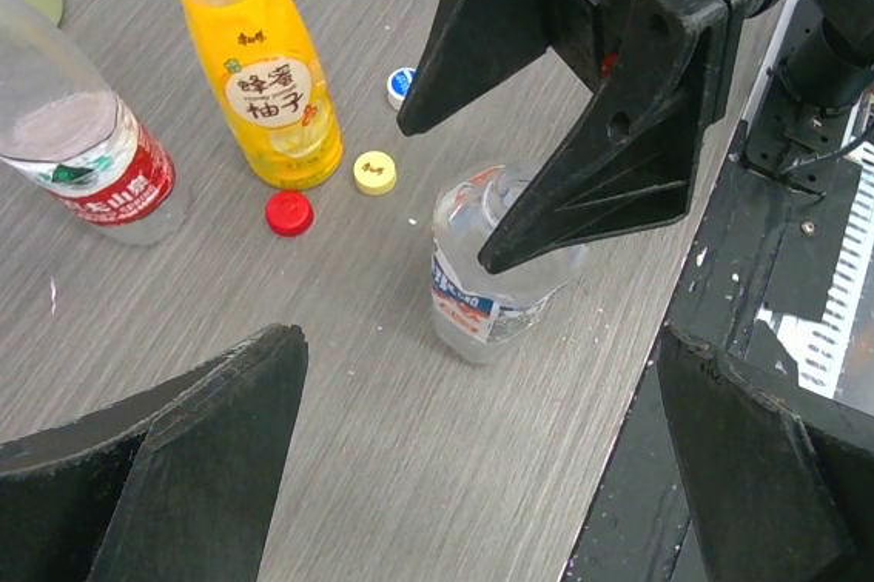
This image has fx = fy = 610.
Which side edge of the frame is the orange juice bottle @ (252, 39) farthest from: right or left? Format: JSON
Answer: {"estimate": "right"}
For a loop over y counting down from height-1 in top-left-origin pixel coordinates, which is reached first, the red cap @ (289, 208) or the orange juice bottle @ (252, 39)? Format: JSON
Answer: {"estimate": "the red cap"}
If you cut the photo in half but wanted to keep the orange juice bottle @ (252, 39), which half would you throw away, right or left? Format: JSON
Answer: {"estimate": "right"}
